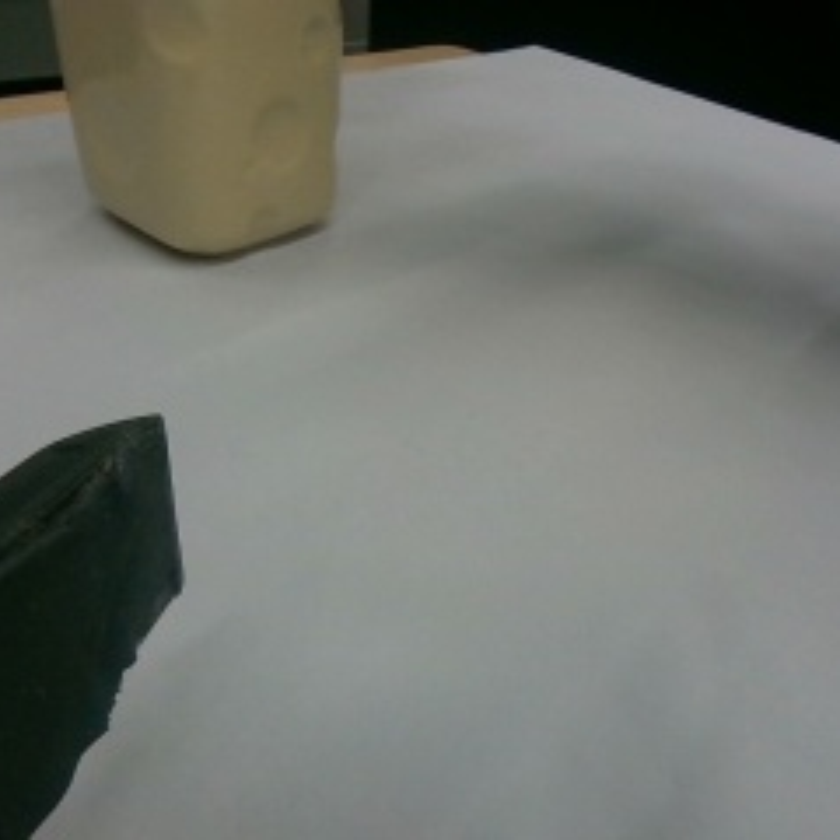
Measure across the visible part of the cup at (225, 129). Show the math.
True size ≈ 9.8 cm
Edge pixels: (75, 129), (334, 129)
Size in pixels = 334 - 75 = 259 px
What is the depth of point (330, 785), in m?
0.146
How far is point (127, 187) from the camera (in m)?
0.286
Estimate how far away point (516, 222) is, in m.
0.367
